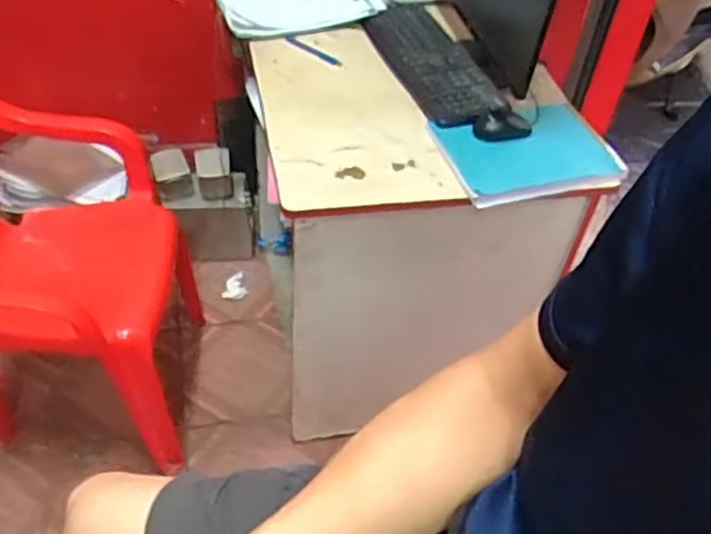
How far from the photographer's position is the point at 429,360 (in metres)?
1.50

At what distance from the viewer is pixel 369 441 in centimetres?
45.8

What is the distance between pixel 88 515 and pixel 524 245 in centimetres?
93.3

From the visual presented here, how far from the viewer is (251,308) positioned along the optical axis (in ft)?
6.46

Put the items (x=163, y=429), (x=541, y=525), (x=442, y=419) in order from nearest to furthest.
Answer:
1. (x=541, y=525)
2. (x=442, y=419)
3. (x=163, y=429)

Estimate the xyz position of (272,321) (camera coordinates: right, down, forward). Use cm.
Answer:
(-22.5, 14.7, 195.4)

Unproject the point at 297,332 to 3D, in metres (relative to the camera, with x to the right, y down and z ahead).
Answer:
(-0.111, 0.128, 1.399)

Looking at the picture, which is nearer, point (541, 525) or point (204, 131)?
point (541, 525)

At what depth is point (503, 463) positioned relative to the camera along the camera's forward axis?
43.5 cm

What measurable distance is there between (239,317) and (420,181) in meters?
0.91

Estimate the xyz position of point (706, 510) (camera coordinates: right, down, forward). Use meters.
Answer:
(0.138, 0.095, 0.281)

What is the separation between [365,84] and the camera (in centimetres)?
136.7

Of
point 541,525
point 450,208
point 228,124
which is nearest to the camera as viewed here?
point 541,525

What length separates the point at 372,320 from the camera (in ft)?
4.60

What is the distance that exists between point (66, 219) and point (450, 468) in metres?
1.34

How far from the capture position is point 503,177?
1187 millimetres

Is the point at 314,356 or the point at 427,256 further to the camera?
the point at 314,356

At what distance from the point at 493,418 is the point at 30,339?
46.31 inches

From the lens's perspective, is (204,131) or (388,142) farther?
(204,131)

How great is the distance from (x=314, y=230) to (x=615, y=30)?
3.531 ft

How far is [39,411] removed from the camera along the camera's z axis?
1750 millimetres

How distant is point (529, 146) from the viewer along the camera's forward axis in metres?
1.25

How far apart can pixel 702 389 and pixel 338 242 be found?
0.95m
